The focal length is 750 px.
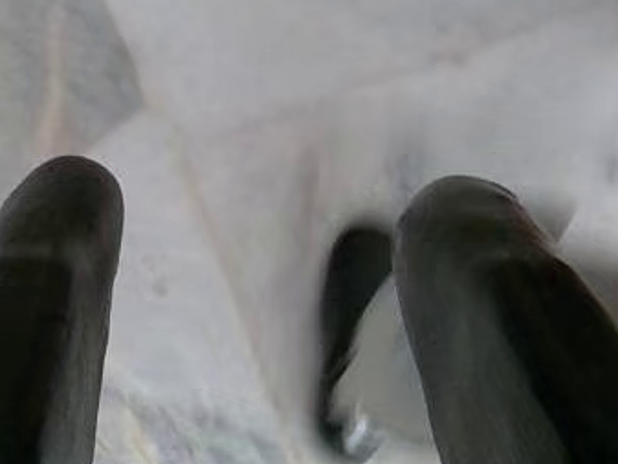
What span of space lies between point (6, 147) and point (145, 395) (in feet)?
0.800

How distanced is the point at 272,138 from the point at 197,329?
0.173 m

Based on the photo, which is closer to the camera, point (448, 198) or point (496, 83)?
point (448, 198)

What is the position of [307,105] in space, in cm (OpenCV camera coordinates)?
(-0.3, -10.6, 61.8)

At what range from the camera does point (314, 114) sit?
0.619 meters

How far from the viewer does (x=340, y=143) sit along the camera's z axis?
2.042 ft

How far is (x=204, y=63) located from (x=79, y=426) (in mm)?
565

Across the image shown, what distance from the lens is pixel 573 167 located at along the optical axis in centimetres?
63.7

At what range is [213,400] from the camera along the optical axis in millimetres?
632

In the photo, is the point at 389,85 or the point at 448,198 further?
the point at 389,85

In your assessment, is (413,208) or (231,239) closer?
(413,208)

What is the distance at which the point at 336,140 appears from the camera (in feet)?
2.041

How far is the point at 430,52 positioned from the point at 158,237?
274 millimetres

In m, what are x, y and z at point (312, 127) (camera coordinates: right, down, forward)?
(0.002, -0.088, 0.620)

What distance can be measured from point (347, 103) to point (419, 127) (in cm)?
6.2

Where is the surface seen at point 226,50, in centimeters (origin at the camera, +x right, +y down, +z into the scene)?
(-7.0, -15.3, 61.1)

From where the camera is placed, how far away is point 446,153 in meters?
0.629

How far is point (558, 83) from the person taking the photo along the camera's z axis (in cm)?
62.9

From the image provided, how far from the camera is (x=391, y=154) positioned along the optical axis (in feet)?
2.053

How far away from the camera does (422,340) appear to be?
0.328 ft

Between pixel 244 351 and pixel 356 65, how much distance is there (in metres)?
0.257
